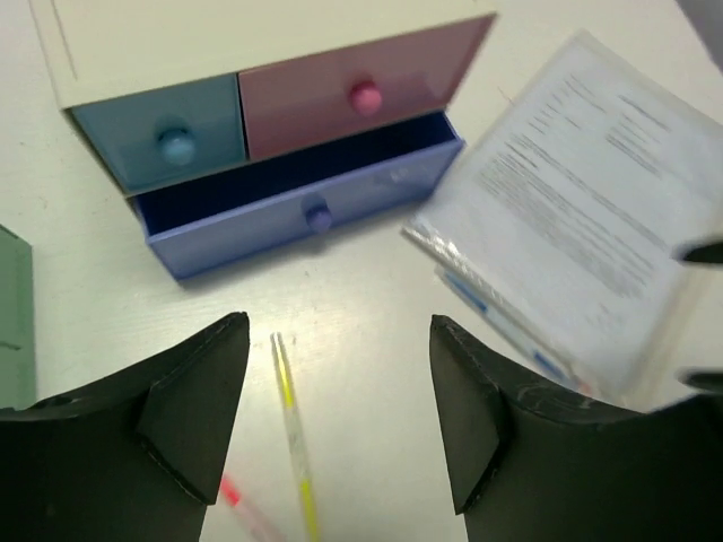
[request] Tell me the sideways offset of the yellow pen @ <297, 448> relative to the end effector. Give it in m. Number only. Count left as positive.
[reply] 0.033
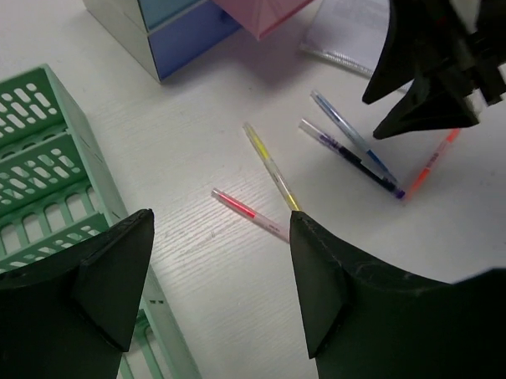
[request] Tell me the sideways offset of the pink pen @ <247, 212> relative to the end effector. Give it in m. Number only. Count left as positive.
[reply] -0.020
